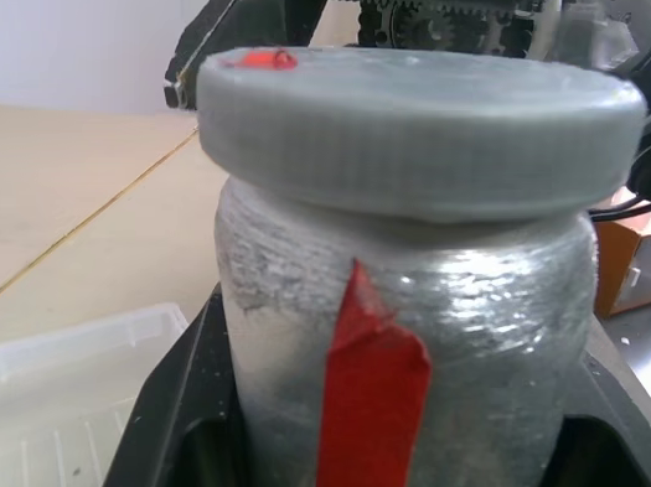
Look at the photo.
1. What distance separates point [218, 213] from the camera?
approx. 6.3 cm
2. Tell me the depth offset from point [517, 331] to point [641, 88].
approx. 19.6 cm
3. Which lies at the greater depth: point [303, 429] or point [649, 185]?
point [649, 185]
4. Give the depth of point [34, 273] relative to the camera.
approx. 32.7 cm
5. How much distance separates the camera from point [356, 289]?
approx. 5.6 cm
